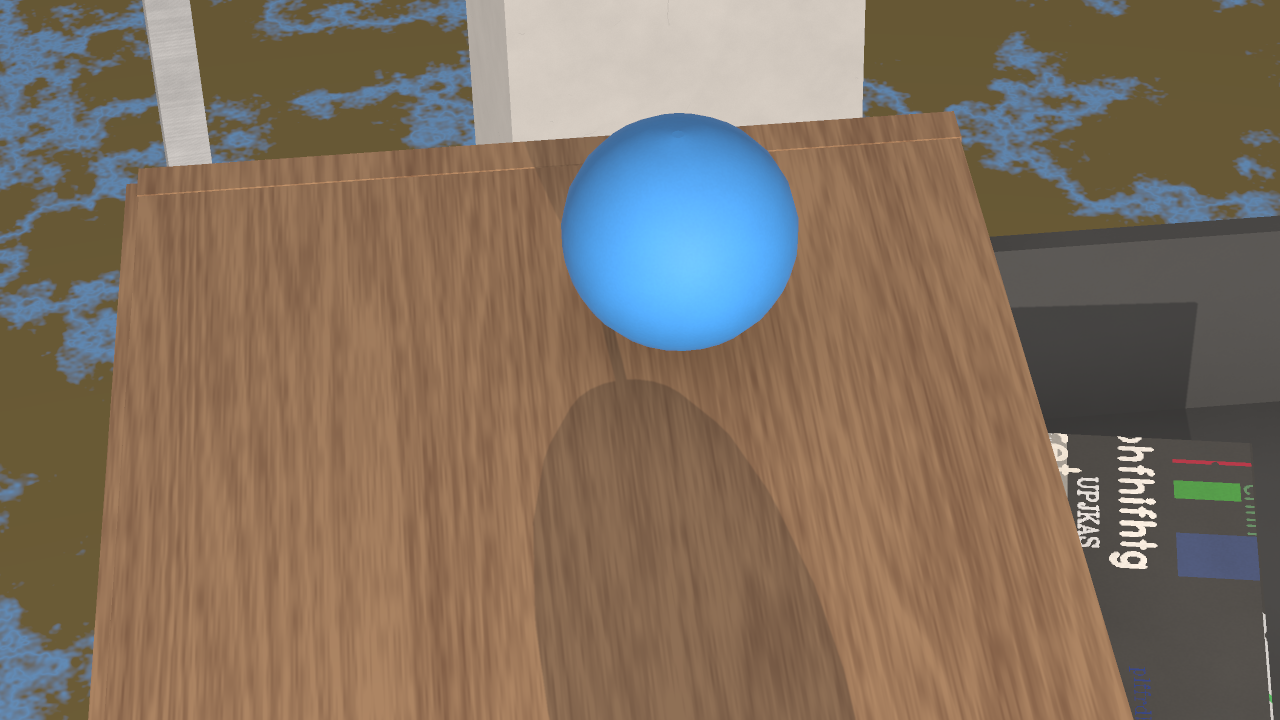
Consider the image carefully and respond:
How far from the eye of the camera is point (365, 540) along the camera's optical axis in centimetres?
80.5

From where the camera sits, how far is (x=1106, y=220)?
2.71 meters

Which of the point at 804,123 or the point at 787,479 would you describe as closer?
the point at 787,479

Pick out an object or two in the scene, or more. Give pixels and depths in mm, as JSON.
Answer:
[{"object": "ball", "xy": [679, 232], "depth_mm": 818}]

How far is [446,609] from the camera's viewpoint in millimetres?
784

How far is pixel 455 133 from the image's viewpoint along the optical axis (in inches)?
111.62

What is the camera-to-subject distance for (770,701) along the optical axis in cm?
75.5

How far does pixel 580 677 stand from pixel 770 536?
71 mm

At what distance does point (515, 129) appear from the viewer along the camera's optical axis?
2.20 metres

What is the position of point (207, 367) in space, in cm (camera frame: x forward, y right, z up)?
(86.3, -12.3, -0.2)

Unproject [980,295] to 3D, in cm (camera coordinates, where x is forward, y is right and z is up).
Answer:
(88.0, 9.9, 1.9)

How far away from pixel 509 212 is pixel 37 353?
174.5 cm

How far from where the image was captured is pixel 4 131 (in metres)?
2.85

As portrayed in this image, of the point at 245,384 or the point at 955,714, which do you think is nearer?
the point at 955,714

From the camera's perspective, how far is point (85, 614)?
2344 mm

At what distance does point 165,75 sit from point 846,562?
158.8 cm

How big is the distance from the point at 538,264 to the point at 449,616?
0.15 meters
